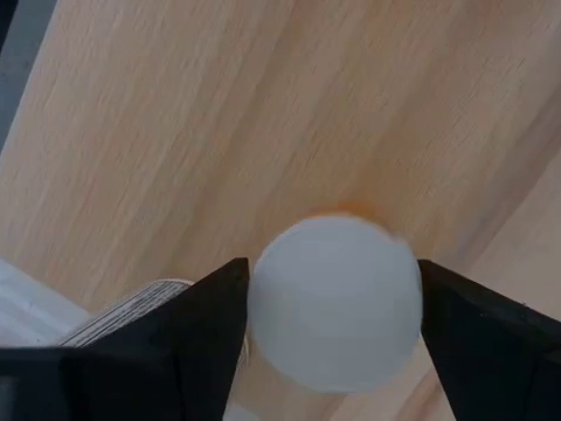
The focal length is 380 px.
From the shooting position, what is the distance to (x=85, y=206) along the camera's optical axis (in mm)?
164

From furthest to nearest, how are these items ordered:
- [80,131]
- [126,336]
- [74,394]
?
[80,131]
[126,336]
[74,394]

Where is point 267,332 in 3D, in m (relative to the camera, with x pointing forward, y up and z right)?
(0.091, -0.029, -0.003)

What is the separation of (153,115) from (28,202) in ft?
0.230

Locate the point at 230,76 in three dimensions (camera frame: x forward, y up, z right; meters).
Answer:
(0.144, 0.050, -0.019)

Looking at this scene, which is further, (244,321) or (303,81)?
(303,81)

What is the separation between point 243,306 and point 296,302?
0.015 meters

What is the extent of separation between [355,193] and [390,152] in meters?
0.020

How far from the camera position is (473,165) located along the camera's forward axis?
0.886 feet

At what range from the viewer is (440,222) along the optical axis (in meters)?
0.140

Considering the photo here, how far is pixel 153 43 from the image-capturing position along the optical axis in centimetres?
14.7

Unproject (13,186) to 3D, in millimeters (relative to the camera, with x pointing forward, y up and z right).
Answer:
(168, 10, -115)

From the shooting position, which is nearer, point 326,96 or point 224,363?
point 224,363

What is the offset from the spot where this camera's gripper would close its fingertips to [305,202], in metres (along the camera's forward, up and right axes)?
(0.039, 0.023, -0.007)

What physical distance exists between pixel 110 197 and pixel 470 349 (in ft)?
0.471

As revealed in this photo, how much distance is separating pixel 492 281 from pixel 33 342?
0.297m

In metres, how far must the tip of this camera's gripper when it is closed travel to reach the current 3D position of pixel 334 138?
0.058

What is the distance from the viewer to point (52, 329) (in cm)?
17.8

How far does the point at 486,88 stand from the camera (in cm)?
26.0

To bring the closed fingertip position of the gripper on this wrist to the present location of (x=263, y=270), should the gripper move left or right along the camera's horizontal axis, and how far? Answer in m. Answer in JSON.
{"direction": "left", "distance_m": 0.021}

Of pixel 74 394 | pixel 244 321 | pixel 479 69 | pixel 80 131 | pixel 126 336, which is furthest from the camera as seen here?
pixel 479 69

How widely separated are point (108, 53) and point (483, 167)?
24.8 cm

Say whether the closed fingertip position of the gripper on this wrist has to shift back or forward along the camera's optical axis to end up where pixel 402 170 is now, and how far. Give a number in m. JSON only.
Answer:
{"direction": "forward", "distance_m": 0.031}

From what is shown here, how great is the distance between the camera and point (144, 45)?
0.147 metres

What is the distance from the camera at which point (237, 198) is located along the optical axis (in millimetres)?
152

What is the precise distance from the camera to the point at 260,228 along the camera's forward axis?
0.501 feet

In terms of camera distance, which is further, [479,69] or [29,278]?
[479,69]
